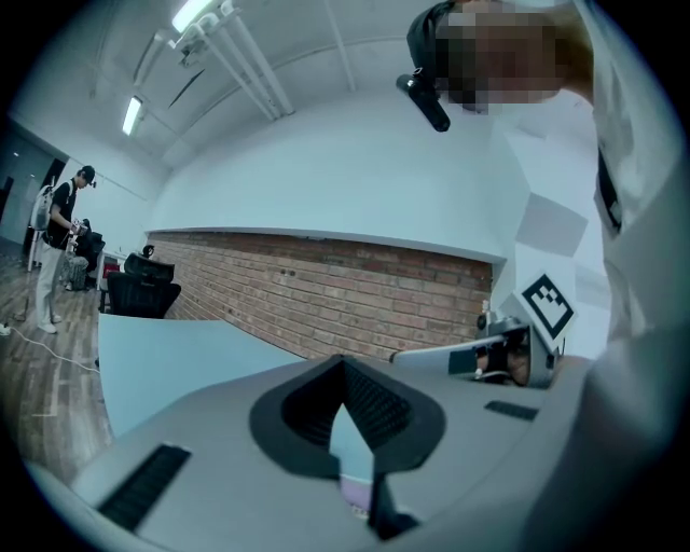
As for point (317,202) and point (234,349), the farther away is point (317,202).
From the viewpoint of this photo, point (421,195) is sixty-eight centimetres away.
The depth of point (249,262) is one hundred five centimetres.
